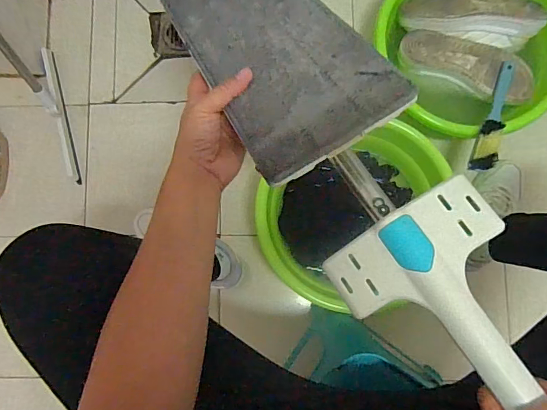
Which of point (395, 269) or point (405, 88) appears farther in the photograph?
point (395, 269)

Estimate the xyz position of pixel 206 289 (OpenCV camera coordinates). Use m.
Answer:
(-0.064, 0.080, 0.395)

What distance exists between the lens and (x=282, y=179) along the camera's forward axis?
362 mm

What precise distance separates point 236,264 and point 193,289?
0.44 m

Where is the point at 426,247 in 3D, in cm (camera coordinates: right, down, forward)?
(14.2, 4.0, 39.8)

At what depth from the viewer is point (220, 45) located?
1.537 ft

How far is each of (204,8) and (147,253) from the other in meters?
0.32

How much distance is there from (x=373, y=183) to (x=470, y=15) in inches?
23.61

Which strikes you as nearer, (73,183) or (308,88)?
(308,88)

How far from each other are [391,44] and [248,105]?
534 millimetres

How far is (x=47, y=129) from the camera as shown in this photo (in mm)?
874

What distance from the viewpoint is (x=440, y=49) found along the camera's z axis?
0.81 meters

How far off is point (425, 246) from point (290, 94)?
0.19 m

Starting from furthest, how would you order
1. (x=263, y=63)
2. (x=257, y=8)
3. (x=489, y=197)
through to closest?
(x=489, y=197) → (x=257, y=8) → (x=263, y=63)

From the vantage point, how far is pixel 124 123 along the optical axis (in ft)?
3.03

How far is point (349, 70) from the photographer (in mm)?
382

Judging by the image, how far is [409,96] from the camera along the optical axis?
354mm

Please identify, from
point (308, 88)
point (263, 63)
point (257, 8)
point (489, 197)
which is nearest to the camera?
point (308, 88)

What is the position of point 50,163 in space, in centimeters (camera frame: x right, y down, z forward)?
(-48.6, -9.0, 89.4)

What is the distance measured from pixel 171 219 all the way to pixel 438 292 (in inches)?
10.00

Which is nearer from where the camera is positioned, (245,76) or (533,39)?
(245,76)

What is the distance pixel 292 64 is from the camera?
1.355 feet

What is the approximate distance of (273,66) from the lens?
0.42 m
